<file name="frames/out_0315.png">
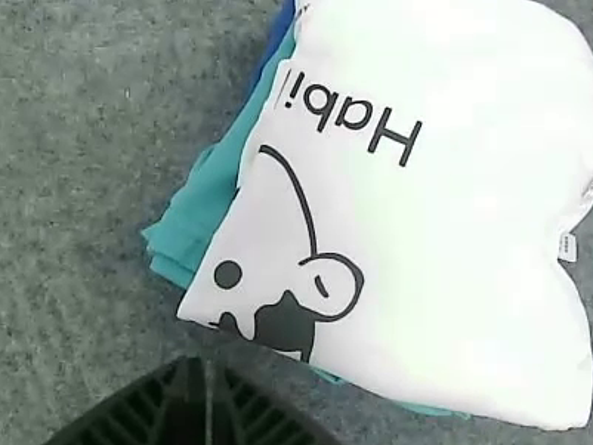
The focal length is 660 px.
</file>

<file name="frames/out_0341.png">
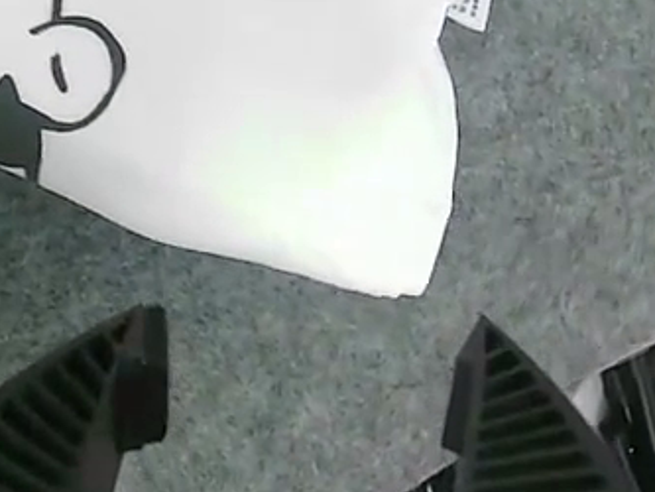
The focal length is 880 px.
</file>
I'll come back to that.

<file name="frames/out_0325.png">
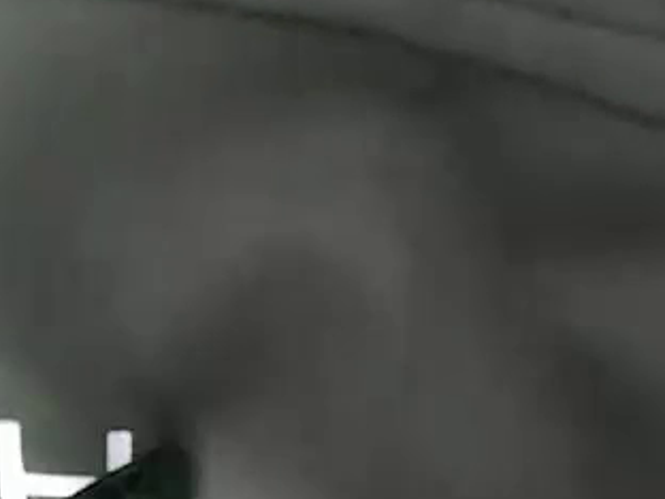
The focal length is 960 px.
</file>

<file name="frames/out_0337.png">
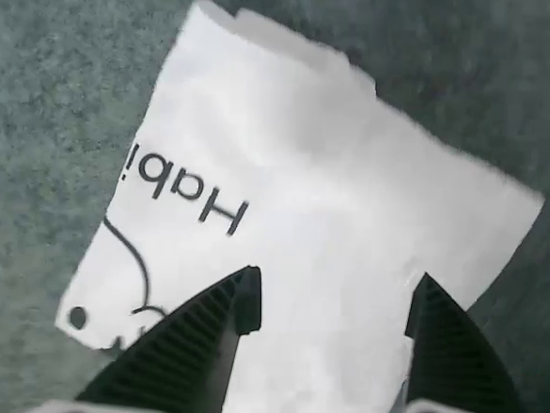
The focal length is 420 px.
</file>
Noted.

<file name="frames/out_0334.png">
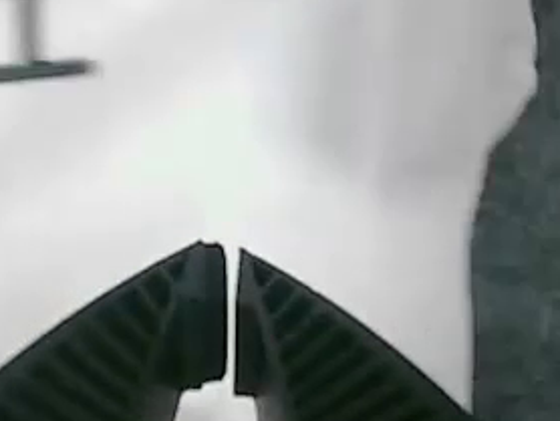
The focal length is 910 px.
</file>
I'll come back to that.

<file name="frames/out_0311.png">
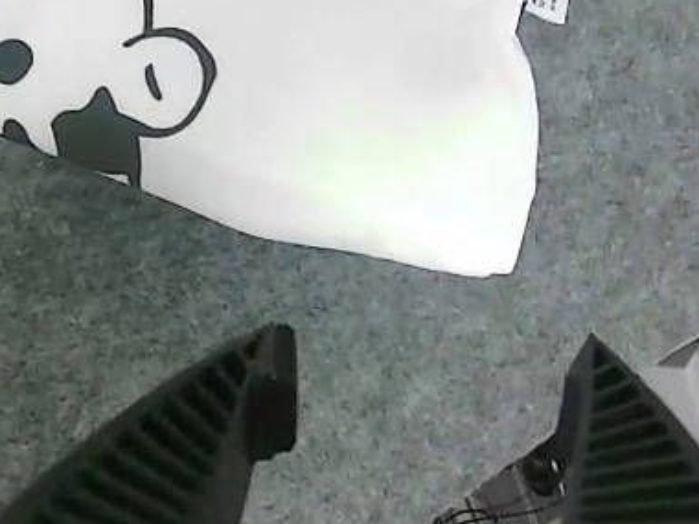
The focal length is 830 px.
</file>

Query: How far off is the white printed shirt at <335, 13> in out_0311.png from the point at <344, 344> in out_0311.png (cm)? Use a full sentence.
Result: Going straight from the point at <344, 344> in out_0311.png to the white printed shirt at <335, 13> in out_0311.png covers 12.1 cm.
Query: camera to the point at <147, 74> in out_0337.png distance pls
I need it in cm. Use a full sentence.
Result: From where the picture was taken, the point at <147, 74> in out_0337.png is about 20.0 cm away.
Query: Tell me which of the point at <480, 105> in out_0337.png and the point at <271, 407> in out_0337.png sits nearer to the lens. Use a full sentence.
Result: Looking at the point at <480, 105> in out_0337.png and the point at <271, 407> in out_0337.png, what sits nearer the lens is the point at <480, 105> in out_0337.png.
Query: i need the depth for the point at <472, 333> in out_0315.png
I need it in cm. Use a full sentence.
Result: The point at <472, 333> in out_0315.png appears at a camera distance of 23.8 cm.
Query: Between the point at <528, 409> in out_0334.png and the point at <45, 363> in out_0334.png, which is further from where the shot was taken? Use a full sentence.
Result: Measured from the camera, the farther of the point at <45, 363> in out_0334.png and the point at <528, 409> in out_0334.png is the point at <528, 409> in out_0334.png.
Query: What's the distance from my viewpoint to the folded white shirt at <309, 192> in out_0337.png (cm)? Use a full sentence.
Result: The distance from the camera to the folded white shirt at <309, 192> in out_0337.png is 19.4 cm.
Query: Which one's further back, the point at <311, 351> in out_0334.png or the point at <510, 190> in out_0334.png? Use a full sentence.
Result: Ranking the point at <311, 351> in out_0334.png and the point at <510, 190> in out_0334.png by depth, the farther comes out as the point at <510, 190> in out_0334.png.
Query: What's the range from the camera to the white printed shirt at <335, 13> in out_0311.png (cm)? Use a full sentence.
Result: Along the camera's viewing axis, the white printed shirt at <335, 13> in out_0311.png is 20.4 cm out.
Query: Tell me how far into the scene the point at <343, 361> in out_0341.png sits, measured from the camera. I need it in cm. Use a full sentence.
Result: Looking through the camera, the point at <343, 361> in out_0341.png is about 30.4 cm away.
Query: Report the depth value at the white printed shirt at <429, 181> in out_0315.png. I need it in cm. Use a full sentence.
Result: The image puts the white printed shirt at <429, 181> in out_0315.png at a depth of 26.0 cm.
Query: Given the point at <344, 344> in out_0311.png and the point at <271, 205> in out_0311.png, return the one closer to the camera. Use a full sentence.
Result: Between the point at <271, 205> in out_0311.png and the point at <344, 344> in out_0311.png, the nearer to the camera turns out to be the point at <271, 205> in out_0311.png.
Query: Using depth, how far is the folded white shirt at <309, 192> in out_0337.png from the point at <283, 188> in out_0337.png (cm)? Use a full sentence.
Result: The actual distance between the folded white shirt at <309, 192> in out_0337.png and the point at <283, 188> in out_0337.png is close to 1.2 cm.
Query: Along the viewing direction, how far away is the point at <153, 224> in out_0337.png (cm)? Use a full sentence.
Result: Measured from the camera, the point at <153, 224> in out_0337.png is 20.8 cm away.
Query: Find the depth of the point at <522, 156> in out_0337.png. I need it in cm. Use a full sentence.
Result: The point at <522, 156> in out_0337.png lies at roughly 18.0 cm from the camera.
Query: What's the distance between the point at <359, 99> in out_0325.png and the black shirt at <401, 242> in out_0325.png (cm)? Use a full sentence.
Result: From the point at <359, 99> in out_0325.png to the black shirt at <401, 242> in out_0325.png it is 1.7 cm.
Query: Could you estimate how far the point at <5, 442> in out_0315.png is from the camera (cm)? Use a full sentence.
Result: The point at <5, 442> in out_0315.png sits 25.1 cm from the camera.
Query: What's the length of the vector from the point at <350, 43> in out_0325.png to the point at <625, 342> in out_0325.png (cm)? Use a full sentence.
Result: The Euclidean distance from the point at <350, 43> in out_0325.png to the point at <625, 342> in out_0325.png measures 4.7 cm.
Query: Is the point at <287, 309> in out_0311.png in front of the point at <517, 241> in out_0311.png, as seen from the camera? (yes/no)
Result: No.
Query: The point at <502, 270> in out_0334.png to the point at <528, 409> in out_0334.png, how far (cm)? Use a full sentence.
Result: The actual distance between the point at <502, 270> in out_0334.png and the point at <528, 409> in out_0334.png is close to 3.2 cm.
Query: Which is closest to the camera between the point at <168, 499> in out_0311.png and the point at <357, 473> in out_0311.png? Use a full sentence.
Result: Between the point at <357, 473> in out_0311.png and the point at <168, 499> in out_0311.png, the nearer to the camera turns out to be the point at <168, 499> in out_0311.png.
